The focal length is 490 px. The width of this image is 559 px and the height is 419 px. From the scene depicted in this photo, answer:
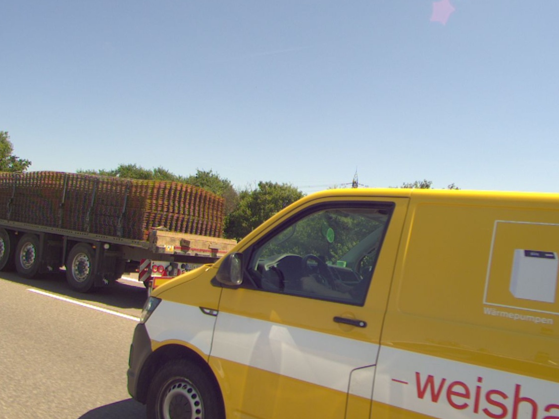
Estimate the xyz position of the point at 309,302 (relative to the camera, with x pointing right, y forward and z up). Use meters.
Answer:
(0.18, 2.80, -0.52)

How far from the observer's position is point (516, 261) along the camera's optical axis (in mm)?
2489

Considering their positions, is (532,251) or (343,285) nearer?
(532,251)

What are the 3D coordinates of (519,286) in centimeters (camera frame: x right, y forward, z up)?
(110, 216, -34)

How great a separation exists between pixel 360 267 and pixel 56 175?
33.6 ft

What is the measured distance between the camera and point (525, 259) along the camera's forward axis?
245 centimetres

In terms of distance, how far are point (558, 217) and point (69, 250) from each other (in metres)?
10.3

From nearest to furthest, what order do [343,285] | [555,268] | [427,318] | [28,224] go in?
[555,268] < [427,318] < [343,285] < [28,224]

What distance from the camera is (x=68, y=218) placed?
10959 mm

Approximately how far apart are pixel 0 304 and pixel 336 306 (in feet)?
23.9

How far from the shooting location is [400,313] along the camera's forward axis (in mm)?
2422

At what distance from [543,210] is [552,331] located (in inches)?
22.0

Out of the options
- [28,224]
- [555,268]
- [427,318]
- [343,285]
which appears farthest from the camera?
[28,224]

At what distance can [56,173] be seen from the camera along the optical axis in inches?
445

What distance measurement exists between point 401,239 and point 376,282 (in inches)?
11.8

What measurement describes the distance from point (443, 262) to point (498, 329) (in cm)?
168

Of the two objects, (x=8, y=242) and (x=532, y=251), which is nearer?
(x=532, y=251)

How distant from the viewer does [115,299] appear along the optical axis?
9.79 m

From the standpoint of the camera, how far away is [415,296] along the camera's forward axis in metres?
2.93

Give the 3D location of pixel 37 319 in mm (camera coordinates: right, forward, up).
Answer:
(-3534, 7271, -1560)

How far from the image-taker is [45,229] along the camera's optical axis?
11.3 meters

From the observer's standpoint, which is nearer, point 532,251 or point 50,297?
point 532,251

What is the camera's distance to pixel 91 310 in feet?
27.9
